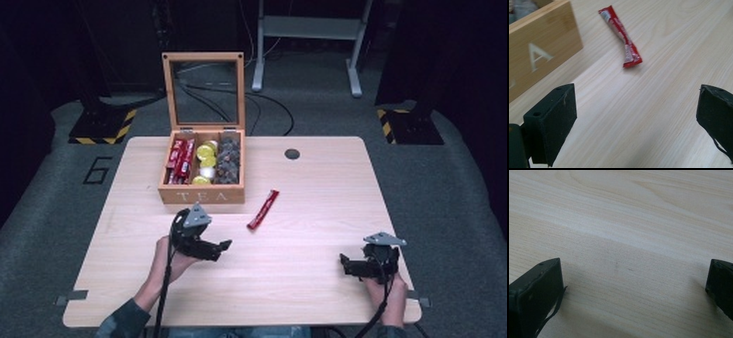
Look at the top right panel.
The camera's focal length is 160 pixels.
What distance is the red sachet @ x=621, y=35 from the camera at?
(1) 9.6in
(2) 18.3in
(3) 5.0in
(1) 9.6in

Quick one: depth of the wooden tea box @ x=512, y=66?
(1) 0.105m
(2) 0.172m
(2) 0.172m

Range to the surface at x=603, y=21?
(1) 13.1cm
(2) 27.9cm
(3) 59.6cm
(2) 27.9cm

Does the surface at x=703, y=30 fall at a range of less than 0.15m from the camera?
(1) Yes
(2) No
(2) No

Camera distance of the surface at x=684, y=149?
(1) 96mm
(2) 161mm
(2) 161mm

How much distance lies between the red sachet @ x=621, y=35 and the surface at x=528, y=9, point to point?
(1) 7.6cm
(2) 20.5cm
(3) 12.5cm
(3) 12.5cm

